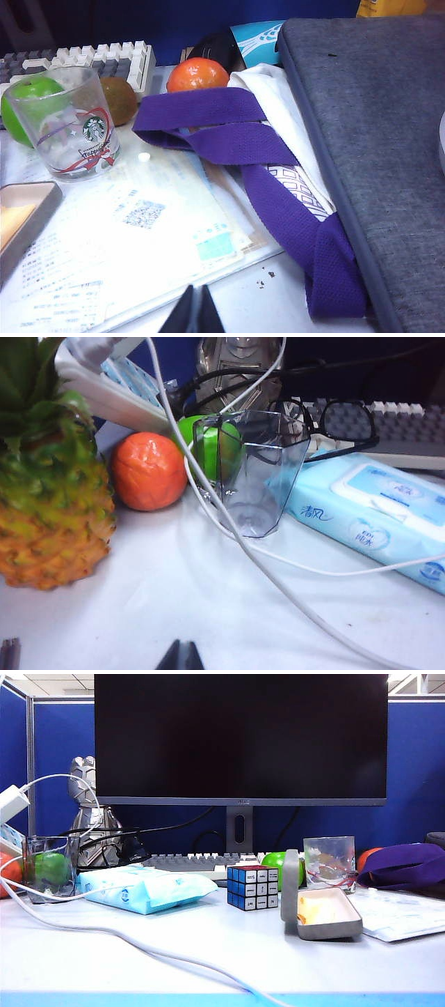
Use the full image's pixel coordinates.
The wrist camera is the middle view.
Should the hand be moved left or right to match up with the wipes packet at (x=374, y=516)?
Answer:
right
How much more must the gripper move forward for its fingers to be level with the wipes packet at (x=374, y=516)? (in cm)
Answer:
19.3 centimeters
